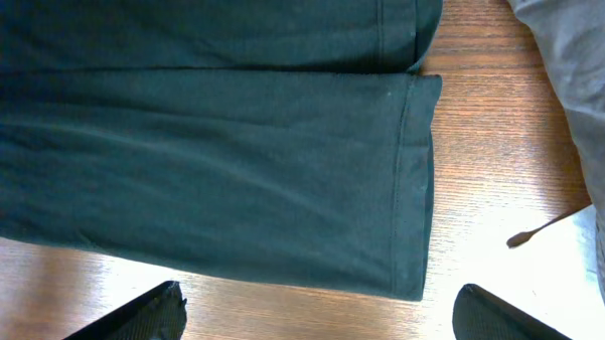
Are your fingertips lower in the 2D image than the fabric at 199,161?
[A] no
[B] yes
B
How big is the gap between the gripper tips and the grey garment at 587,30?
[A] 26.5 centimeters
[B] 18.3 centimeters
B
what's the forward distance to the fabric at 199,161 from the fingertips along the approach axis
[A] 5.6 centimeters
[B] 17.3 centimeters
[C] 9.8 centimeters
B
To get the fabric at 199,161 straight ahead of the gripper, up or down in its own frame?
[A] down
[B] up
A
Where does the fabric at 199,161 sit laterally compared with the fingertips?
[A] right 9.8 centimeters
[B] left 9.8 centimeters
B
